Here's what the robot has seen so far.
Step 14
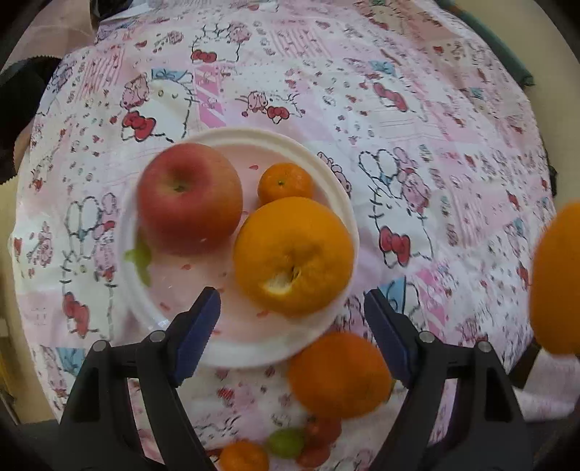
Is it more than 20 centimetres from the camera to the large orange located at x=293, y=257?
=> no
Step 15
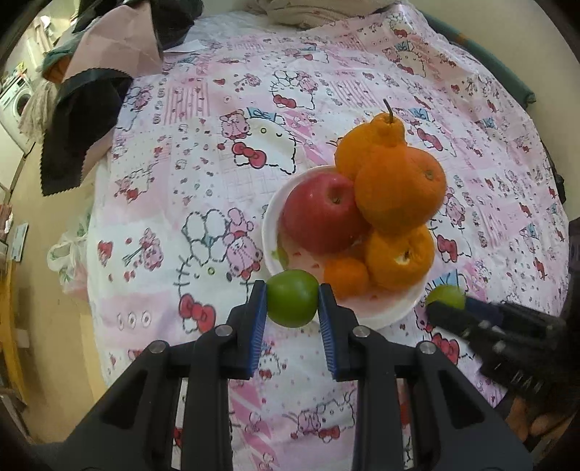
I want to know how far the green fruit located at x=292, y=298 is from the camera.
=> 11.3 centimetres
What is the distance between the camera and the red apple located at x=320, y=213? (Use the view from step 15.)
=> 19.4 centimetres
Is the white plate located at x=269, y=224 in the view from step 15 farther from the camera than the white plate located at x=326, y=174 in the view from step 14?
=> yes
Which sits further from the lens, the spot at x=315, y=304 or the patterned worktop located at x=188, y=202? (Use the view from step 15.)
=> the patterned worktop located at x=188, y=202
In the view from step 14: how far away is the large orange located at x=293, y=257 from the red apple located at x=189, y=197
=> 7.1 centimetres
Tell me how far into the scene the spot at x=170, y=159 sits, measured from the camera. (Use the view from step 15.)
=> 26.6 centimetres
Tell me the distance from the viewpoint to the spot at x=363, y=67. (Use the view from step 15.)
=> 42.8 centimetres
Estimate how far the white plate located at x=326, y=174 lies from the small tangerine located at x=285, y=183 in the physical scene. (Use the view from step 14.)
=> 4.5 centimetres
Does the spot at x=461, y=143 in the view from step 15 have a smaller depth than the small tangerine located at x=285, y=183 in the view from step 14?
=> no
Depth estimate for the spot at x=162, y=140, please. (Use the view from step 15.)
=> 27.8 centimetres
